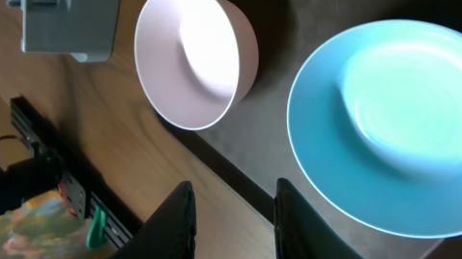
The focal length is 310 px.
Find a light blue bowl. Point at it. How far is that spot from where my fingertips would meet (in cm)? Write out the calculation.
Where the fingertips would meet: at (227, 207), depth ≈ 9.5 cm
Light blue bowl: at (415, 128), depth ≈ 19.9 cm
Ahead = object depth - fingertip depth = 19.9 - 9.5 = 10.4 cm
Right of the fingertips ≈ 12.0 cm
Down from the fingertips ≈ -1.2 cm
Straight-line distance = sqrt(ahead^2 + right^2 + down^2) = sqrt(10.4^2 + 12.0^2 + (-1.2)^2) = 15.9 cm
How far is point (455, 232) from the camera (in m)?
0.155
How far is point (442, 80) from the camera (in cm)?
18.5
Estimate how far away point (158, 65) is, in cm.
30.0
